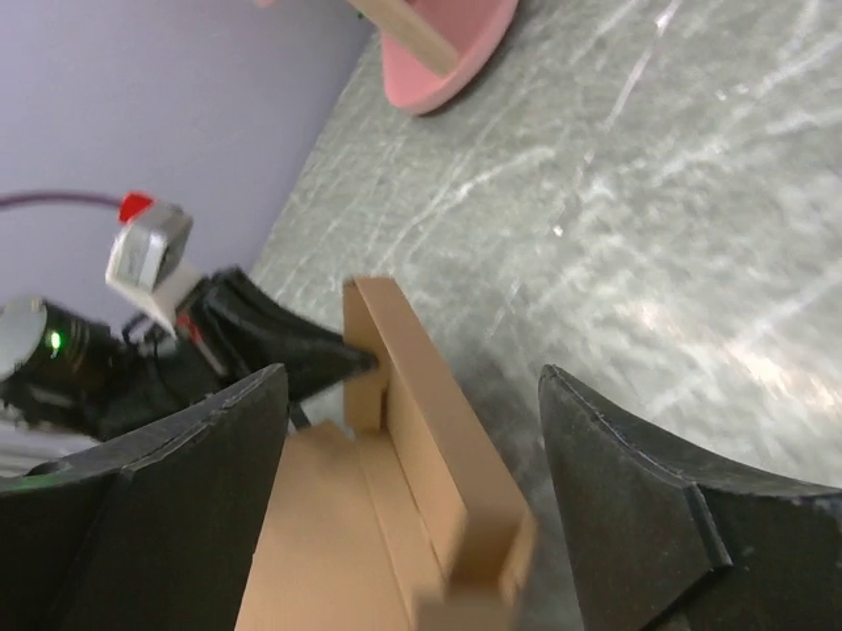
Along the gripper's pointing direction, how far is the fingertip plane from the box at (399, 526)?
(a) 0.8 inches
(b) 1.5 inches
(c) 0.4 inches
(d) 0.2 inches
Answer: a
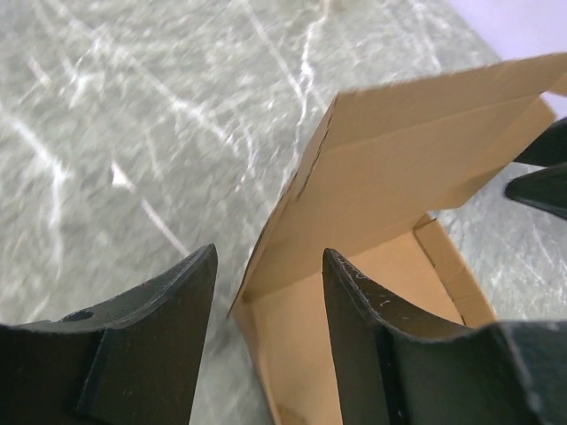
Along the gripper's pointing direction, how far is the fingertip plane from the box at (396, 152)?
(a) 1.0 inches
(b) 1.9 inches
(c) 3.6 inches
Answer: b
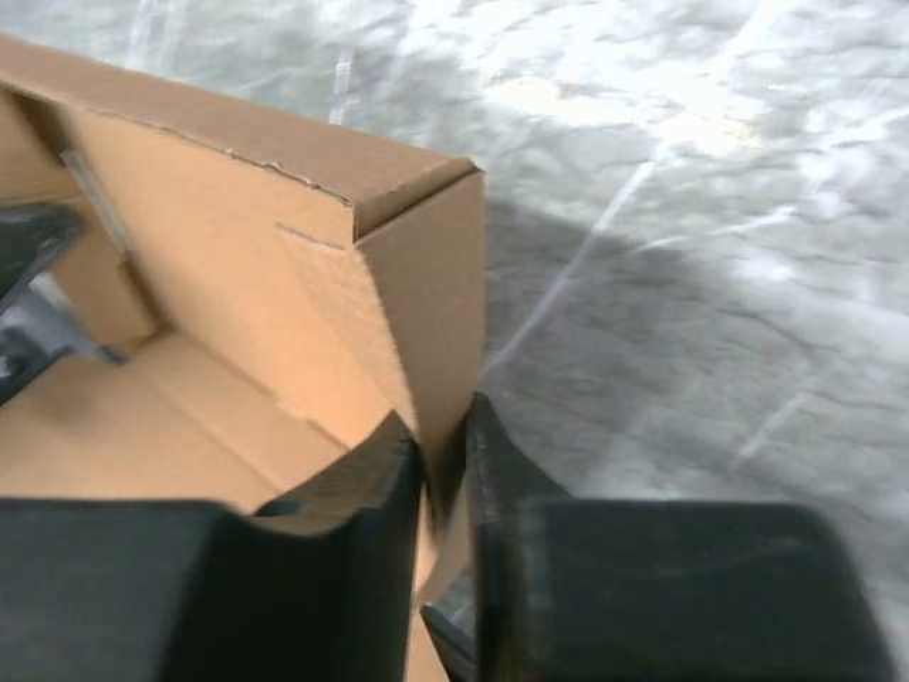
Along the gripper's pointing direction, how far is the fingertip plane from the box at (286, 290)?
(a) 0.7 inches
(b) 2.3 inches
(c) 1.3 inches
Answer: c
